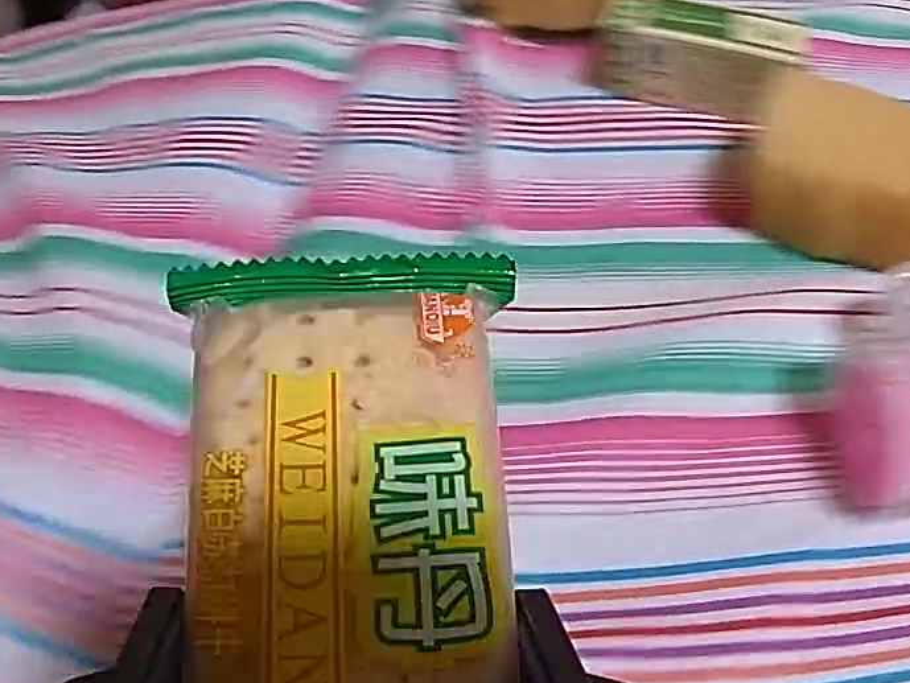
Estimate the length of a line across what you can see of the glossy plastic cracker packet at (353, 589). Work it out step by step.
Real size ≈ 4.7 cm
Opposite edges: (184, 589), (514, 589)
Apparent size = 514 − 184 = 330 px
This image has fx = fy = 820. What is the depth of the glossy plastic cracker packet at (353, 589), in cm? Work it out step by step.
Distance from the camera = focal length × real size / apparent size = 820 × 4.7 / 330 = 11.7 cm
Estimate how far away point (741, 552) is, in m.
0.160
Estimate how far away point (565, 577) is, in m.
0.165
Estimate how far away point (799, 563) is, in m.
0.155
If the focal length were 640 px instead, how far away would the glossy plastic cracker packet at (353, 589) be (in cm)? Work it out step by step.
Distance from the camera = focal length × real size / apparent size = 640 × 4.7 / 330 = 9.1 cm
